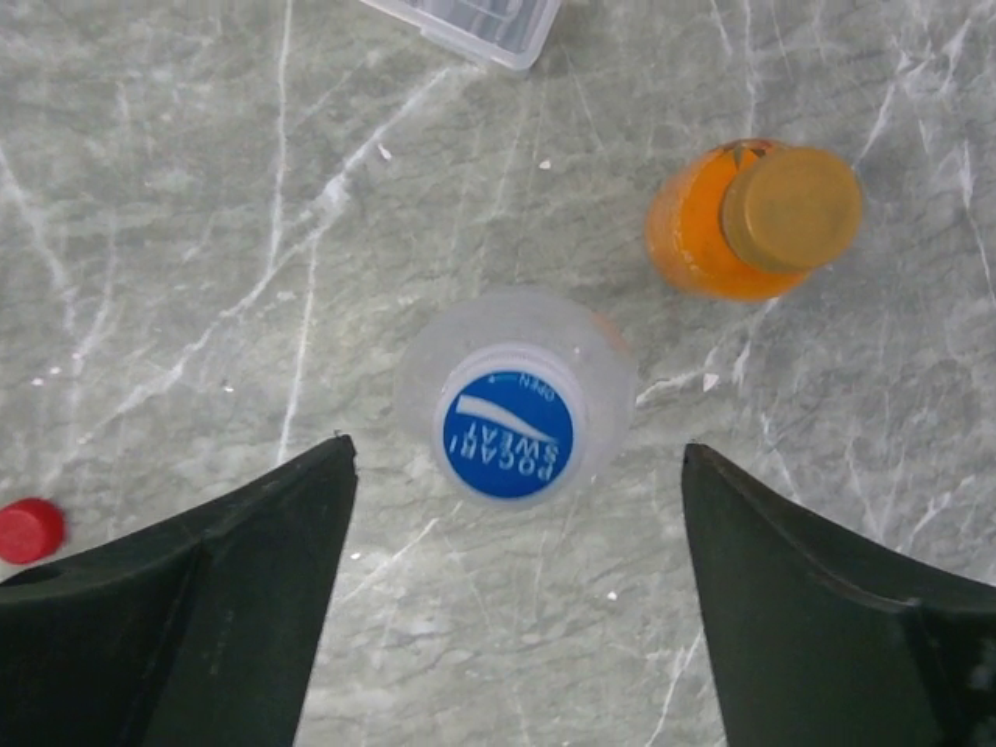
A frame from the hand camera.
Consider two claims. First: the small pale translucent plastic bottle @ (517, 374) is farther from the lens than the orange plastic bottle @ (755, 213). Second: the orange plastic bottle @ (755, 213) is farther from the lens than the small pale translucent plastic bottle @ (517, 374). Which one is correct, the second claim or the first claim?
the second claim
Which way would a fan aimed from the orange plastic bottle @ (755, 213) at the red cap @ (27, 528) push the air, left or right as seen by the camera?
left
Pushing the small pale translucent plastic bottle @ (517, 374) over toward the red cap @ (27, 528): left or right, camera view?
left
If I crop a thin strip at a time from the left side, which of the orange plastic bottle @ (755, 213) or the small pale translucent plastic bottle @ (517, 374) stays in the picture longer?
the orange plastic bottle
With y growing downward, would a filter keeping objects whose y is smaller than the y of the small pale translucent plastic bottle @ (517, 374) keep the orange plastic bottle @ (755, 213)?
yes
